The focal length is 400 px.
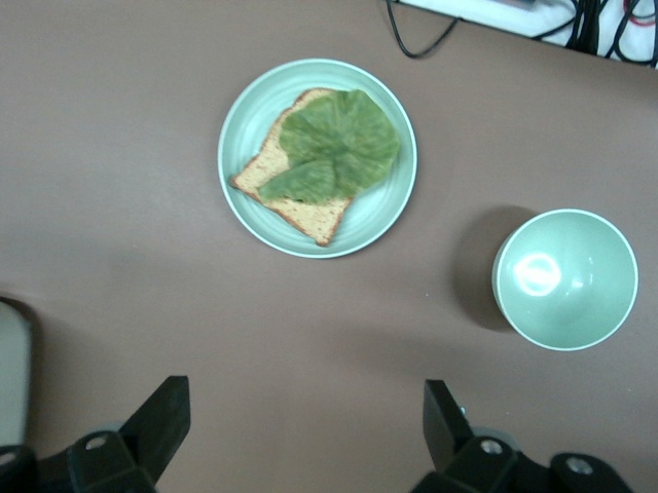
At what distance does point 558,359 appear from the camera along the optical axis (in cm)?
43.0

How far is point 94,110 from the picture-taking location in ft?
1.384

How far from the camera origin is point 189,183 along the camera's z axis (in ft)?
1.394

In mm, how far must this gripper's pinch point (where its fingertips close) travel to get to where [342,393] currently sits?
284

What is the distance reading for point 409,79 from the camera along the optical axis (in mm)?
421

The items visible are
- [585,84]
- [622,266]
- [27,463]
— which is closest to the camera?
[27,463]

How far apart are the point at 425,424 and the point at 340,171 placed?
283mm

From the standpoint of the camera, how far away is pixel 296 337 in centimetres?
43.0

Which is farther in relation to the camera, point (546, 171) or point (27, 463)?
point (546, 171)

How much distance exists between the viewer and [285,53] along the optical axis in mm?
420

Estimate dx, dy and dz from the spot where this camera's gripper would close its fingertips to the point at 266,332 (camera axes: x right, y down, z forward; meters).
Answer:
(-0.060, 0.026, 0.266)

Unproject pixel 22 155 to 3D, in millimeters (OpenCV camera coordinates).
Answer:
(-333, -102, 423)

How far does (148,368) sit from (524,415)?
41.4 cm

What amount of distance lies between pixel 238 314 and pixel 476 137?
0.318 metres

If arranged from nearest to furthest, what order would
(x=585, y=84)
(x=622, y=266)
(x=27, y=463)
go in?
(x=27, y=463) → (x=622, y=266) → (x=585, y=84)

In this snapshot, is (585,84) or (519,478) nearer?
(519,478)

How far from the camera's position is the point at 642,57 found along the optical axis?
0.419 m

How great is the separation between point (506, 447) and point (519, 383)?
0.376m

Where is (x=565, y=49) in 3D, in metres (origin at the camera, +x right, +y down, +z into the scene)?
(0.248, -0.214, 0.419)

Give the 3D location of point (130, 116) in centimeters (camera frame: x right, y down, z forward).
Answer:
(-21.6, -14.4, 42.2)

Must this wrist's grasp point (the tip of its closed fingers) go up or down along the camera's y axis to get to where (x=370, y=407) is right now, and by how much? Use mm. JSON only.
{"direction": "down", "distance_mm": 108}

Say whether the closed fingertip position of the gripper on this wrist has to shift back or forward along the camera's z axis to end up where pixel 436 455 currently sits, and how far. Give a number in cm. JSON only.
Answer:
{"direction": "back", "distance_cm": 3.3}

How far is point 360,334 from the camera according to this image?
1.411 feet

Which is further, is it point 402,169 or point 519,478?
point 402,169

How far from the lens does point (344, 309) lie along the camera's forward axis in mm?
429

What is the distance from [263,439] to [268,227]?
23.1 centimetres

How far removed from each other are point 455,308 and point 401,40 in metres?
0.292
